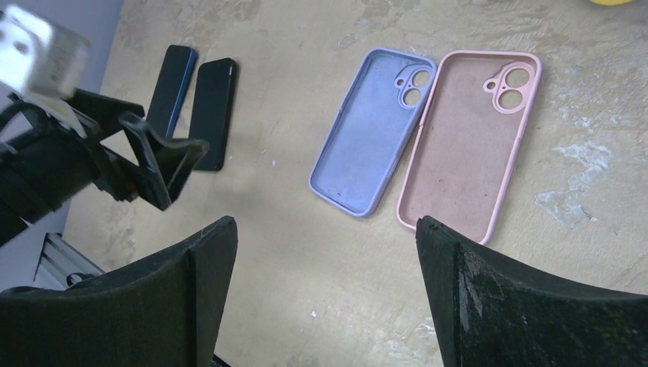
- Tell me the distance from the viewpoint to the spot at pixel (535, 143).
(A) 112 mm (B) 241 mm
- (B) 241 mm
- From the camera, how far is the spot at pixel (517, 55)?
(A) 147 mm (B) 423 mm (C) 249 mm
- (C) 249 mm
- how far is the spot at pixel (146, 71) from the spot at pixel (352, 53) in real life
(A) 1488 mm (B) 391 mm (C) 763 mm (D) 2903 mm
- (B) 391 mm
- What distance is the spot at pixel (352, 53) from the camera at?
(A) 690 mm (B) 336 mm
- (B) 336 mm
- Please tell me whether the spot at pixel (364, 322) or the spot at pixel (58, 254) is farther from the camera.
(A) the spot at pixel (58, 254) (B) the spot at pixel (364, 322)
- (A) the spot at pixel (58, 254)
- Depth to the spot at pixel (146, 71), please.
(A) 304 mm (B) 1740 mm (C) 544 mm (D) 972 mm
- (C) 544 mm
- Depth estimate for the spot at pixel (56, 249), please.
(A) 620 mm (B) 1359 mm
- (A) 620 mm
